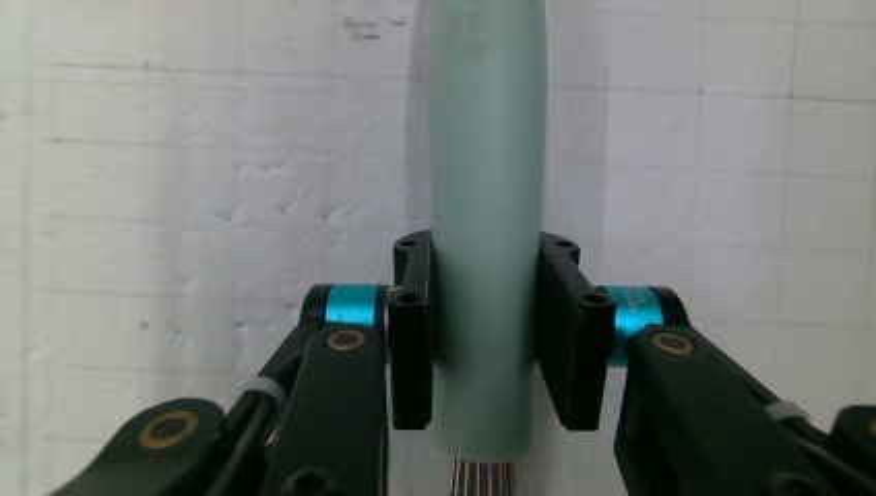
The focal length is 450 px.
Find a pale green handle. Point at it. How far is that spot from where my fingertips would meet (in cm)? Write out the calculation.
Where the fingertips would meet: at (476, 277), depth ≈ 11.4 cm
Pale green handle: at (488, 65), depth ≈ 7.7 cm
Forward = object depth − fingertip depth = 7.7 − 11.4 = -3.7 cm
Right of the fingertips ≈ -0.1 cm
Down from the fingertips ≈ -3.9 cm
Distance = √(forward² + right² + down²) = √((-3.7)² + (-0.1)² + (-3.9)²) = 5.4 cm
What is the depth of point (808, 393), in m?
0.121
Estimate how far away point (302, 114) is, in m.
0.117
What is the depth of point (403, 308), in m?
0.070
